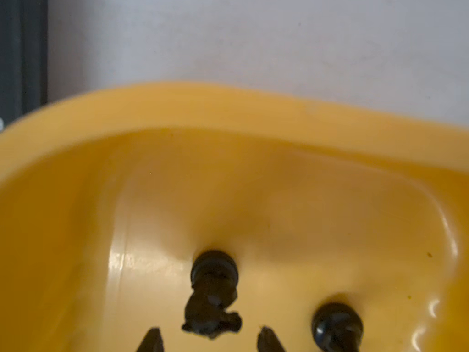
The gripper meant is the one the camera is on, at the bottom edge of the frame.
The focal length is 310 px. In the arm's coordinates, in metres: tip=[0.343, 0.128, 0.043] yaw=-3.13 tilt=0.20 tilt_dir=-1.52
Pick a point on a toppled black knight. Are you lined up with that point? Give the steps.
Toppled black knight: pixel (212, 295)
Going straight down, the gripper lands at: (205, 288)
Error right in the picture ≈ 0.003 m
Error up in the picture ≈ 0.010 m (as if seen from straight overhead; perspective puts the point's pixel below the landing spot)
Picture right, in the arm's axes = (cos(yaw), sin(yaw)) = (cos(-3.13), sin(-3.13)) = (-1.000, -0.012)
Picture up, in the arm's axes = (-sin(yaw), cos(yaw)) = (0.012, -1.000)
Move = error right · picture right + error up · picture up = 0.003 · (-1.000, -0.012) + 0.010 · (0.012, -1.000) = (-0.003, -0.010) m
Target = tip + move = (0.343, 0.128) + (-0.003, -0.010) = (0.340, 0.118) m
Length of the move = √((-0.003)² + (-0.010)²) = 0.010 m
Lined up (within 0.02 m)? 0.010 < 0.02, so yes
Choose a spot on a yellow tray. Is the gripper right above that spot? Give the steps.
Yellow tray: pixel (207, 109)
Going straight down, the gripper lands at: (205, 288)
Error right in the picture ≈ 0.001 m
Error up in the picture ≈ 0.070 m
Picture right, in the arm's axes = (cos(yaw), sin(yaw)) = (cos(-3.13), sin(-3.13)) = (-1.000, -0.012)
Picture up, in the arm's axes = (-sin(yaw), cos(yaw)) = (0.012, -1.000)
Move = error right · picture right + error up · picture up = 0.001 · (-1.000, -0.012) + 0.070 · (0.012, -1.000) = (0.000, -0.070) m
Target = tip + move = (0.343, 0.128) + (0.000, -0.070) = (0.343, 0.058) m
Length of the move = √(0.000² + (-0.070)²) = 0.070 m
Lined up (within 0.02 m)? 0.070 ≥ 0.02, so no
